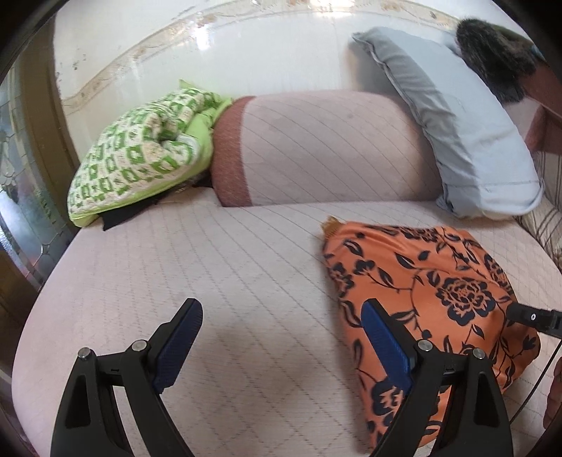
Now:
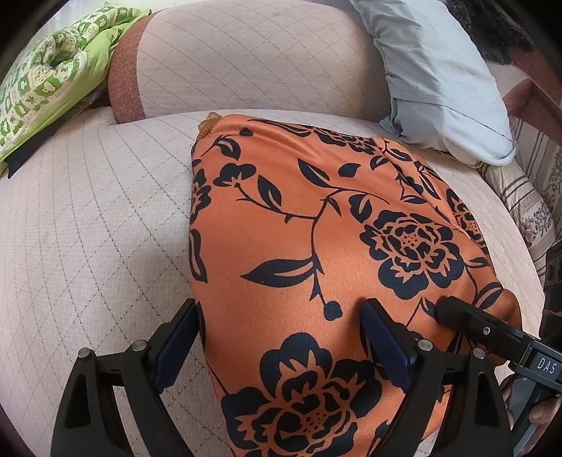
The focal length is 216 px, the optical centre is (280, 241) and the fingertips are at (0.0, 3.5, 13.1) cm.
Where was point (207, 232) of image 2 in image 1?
[357, 302]
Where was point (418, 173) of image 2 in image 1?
[465, 249]
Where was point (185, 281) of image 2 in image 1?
[329, 333]
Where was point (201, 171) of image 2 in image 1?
[339, 263]
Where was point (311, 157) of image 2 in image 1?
[402, 250]
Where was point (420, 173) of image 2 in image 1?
[466, 249]
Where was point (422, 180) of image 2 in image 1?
[468, 253]
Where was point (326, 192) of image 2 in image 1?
[413, 272]
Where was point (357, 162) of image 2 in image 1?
[428, 250]
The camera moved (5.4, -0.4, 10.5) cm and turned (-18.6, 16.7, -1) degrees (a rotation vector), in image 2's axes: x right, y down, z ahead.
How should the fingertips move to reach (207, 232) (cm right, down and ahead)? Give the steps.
Same point in image 1: (357, 302)
Lens distortion: too large to triangulate
Estimated depth ≈ 11.2 cm
Right of the camera ≈ -4.0 cm
Down from the camera ≈ -0.5 cm
Offset = (right, down, depth) − fingertips = (-4.0, -0.5, 11.2) − (0.0, 3.5, 13.1) = (-4.0, -4.0, -1.9) cm
Between the fingers? no
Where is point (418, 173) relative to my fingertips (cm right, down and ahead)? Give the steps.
Same point in image 1: (465, 249)
Lens distortion: too large to triangulate
Estimated depth ≈ 15.5 cm
Right of the camera ≈ 12.2 cm
Down from the camera ≈ -6.0 cm
Offset = (right, down, depth) − fingertips = (12.2, -6.0, 15.5) − (0.0, 3.5, 13.1) = (12.2, -9.5, 2.4) cm
Between the fingers? no
